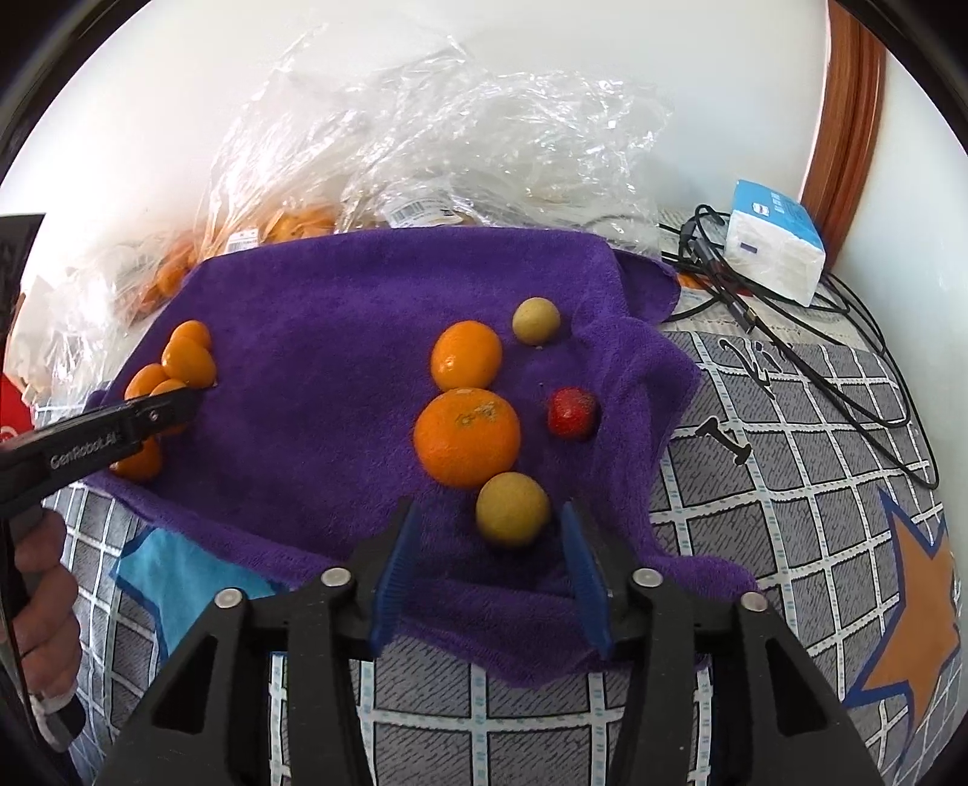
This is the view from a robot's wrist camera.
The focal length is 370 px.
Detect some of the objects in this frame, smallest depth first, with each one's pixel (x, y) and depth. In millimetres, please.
- yellow-brown round fruit: [512, 509]; 123 mm
- orange fruit: [464, 438]; 133 mm
- red strawberry: [572, 412]; 151 mm
- orange fruit: [468, 354]; 162 mm
- purple towel: [301, 451]; 165 mm
- orange fruit: [184, 360]; 173 mm
- yellow-brown round fruit: [536, 321]; 184 mm
- orange fruit: [195, 331]; 195 mm
- blue white tissue pack: [772, 240]; 207 mm
- black cable: [699, 257]; 236 mm
- clear plastic bag: [439, 138]; 244 mm

